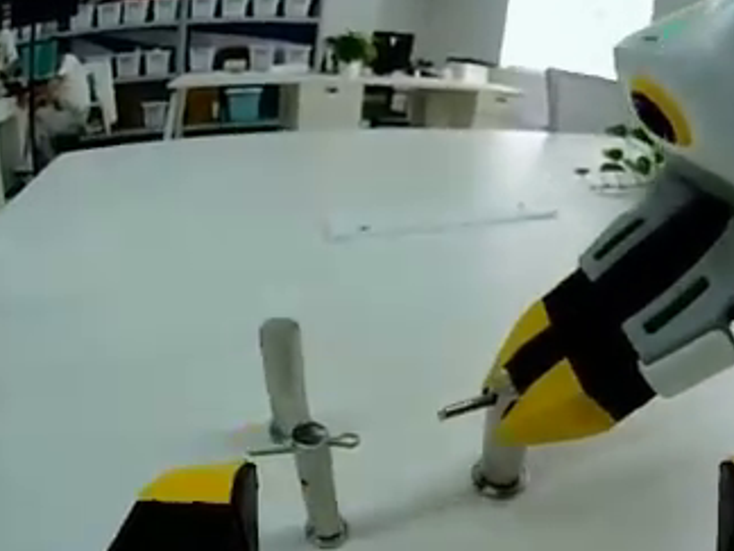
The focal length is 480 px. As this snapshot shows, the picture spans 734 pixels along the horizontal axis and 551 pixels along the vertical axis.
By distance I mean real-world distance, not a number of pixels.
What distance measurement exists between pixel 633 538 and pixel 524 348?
0.348 ft

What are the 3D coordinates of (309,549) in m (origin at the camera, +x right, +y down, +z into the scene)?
(-0.030, 0.114, 0.179)

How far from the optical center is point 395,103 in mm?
3959

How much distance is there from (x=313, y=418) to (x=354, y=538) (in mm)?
80

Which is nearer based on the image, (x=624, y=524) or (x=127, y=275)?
(x=624, y=524)

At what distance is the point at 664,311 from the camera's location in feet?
0.448

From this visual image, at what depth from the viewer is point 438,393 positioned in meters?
0.273

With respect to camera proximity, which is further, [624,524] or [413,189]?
[413,189]

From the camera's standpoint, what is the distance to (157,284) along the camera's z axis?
0.382 metres

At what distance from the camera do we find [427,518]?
0.636 feet

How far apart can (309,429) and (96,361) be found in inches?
8.08

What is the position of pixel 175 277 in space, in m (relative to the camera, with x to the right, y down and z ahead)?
(-0.167, 0.003, 0.394)

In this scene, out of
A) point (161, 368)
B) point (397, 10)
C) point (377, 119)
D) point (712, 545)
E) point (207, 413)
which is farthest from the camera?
point (397, 10)

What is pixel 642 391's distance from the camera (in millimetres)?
140

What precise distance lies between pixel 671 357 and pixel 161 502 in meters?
0.146

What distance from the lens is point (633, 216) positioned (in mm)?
174

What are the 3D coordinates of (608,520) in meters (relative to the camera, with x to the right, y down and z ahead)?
(0.105, 0.117, 0.182)

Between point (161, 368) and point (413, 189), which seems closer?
point (161, 368)

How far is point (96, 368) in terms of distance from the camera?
27.7 centimetres

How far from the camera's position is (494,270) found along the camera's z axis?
42.5 centimetres

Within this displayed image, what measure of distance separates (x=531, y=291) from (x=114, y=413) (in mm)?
330

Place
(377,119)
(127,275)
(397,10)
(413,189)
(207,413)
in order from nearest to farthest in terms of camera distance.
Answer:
1. (207,413)
2. (127,275)
3. (413,189)
4. (377,119)
5. (397,10)

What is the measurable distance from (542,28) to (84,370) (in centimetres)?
425.4
